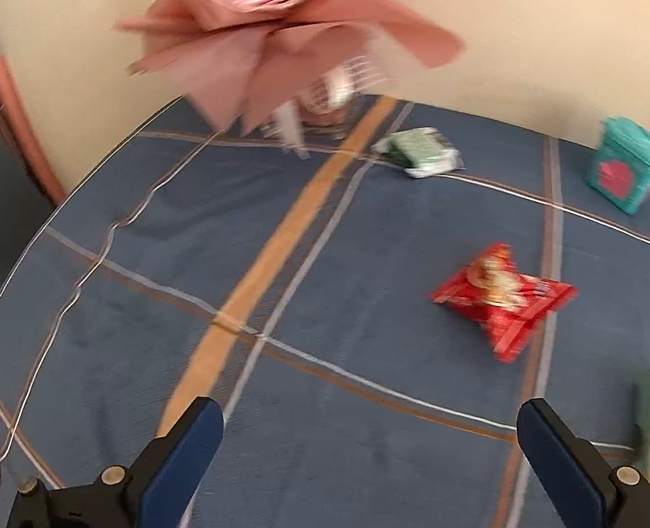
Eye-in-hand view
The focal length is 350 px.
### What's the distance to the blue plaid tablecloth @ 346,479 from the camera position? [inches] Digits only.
7.1

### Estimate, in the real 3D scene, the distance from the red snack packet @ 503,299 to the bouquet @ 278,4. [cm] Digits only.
26.3

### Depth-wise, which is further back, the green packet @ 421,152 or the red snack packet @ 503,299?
green packet

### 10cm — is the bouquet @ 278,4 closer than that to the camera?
No.

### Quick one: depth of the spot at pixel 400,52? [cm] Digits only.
40.1

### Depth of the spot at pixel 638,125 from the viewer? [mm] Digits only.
256

